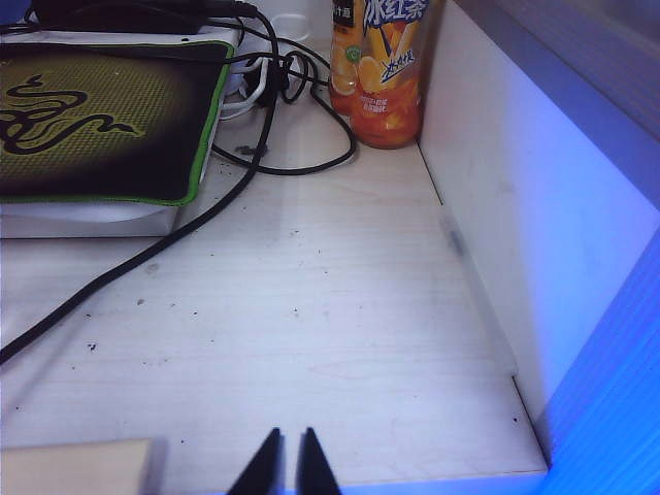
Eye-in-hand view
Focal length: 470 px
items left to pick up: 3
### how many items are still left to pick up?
3 items

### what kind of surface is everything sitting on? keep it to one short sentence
it's a pale, wood-grain surface with a few dark specks and a white panel along the right side.

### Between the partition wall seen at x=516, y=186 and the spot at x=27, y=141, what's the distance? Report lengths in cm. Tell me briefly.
Straight line: 29.8 cm.

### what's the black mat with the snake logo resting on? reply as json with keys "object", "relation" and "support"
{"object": "black mat with snake logo", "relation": "on", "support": "white box-like object"}

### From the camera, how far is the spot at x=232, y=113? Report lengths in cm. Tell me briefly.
Its depth is about 45.1 cm.

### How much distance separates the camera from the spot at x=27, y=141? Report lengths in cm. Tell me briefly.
I'd say 29.7 cm.

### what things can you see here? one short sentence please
there's a black mat with a green edge, some black and white cables, orange drink bottles and a white panel.

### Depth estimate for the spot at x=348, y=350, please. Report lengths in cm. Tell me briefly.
It's roughly 26.6 cm from the lens.

